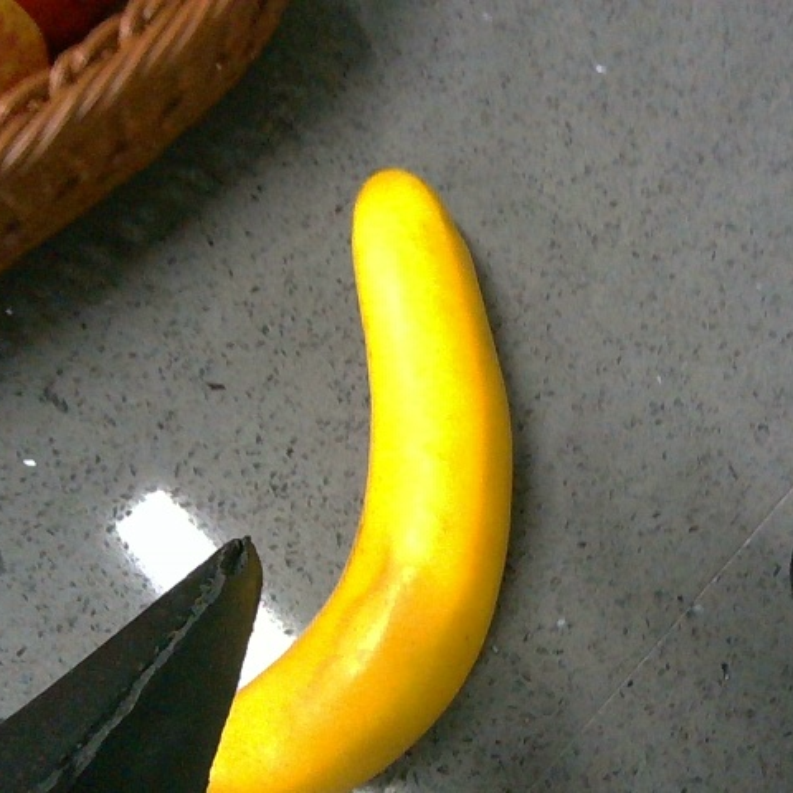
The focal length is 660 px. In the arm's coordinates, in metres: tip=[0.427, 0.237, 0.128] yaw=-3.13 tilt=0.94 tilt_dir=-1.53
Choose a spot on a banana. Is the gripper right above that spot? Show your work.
Banana: pixel (428, 498)
Where the gripper would land: (492, 606)
Error right in the image ~ -0.016 m
Error up in the image ~ 0.024 m
Image right, in the arm's axes = (cos(yaw), sin(yaw)) = (cos(-3.13), sin(-3.13)) = (-1.000, -0.012)
Image up, in the arm's axes = (-sin(yaw), cos(yaw)) = (0.012, -1.000)
Move = error right * image right + error up * image up = -0.016 * (-1.000, -0.012) + 0.024 * (0.012, -1.000) = (0.016, -0.024) m
Target = tip + move = (0.427, 0.237) + (0.016, -0.024) = (0.443, 0.213) m
Length of the move = sqrt(0.016**2 + (-0.024)**2) = 0.029 m
Lined up (within 0.02 m)? 0.029 >= 0.02, so no
